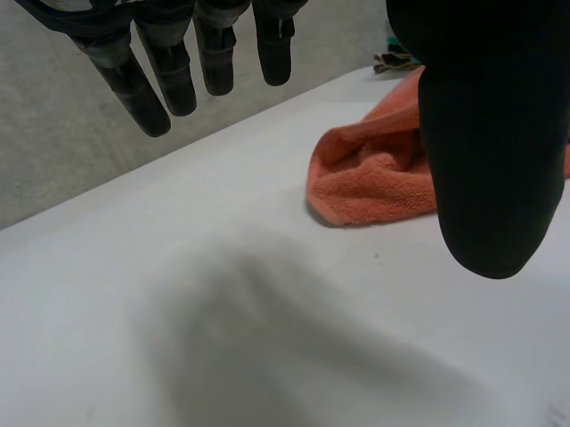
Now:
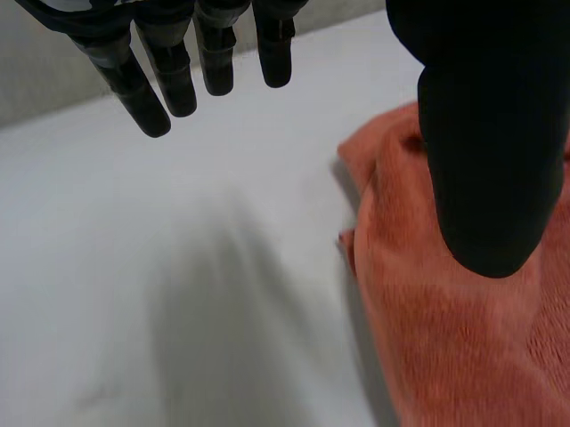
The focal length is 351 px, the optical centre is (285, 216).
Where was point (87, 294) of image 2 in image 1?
out of view
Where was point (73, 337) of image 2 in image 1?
out of view
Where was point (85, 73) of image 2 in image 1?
out of view
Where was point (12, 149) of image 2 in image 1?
out of view
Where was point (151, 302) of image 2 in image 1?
out of view
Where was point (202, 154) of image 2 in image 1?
[25, 298]
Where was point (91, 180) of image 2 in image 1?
out of view
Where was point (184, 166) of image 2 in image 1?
out of view
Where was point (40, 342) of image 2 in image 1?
out of view
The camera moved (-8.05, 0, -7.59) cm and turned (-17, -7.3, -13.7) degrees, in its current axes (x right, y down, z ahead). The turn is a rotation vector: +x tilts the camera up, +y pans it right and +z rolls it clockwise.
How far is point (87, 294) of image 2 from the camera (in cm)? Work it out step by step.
In image 1: out of view, so can't triangulate
Depth ~ 25.4 cm
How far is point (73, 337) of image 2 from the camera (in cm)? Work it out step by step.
In image 1: out of view, so can't triangulate
Depth ~ 22.8 cm
